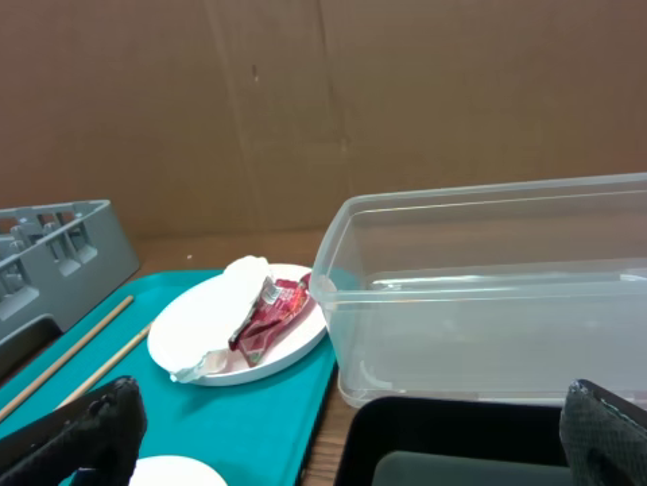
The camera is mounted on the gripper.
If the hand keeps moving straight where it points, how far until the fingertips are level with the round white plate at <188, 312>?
approximately 31.0 cm
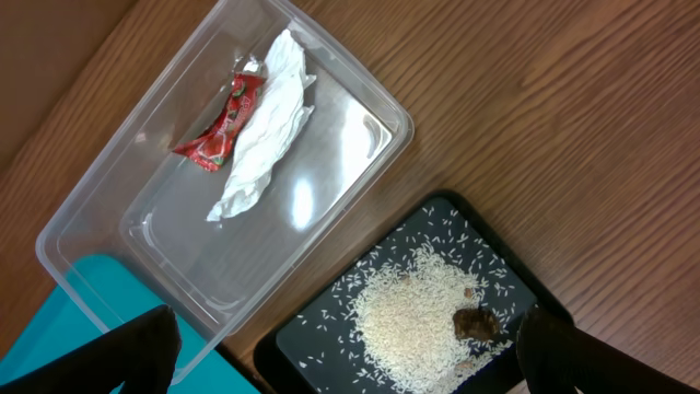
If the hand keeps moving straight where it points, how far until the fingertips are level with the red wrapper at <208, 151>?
approximately 28.8 cm
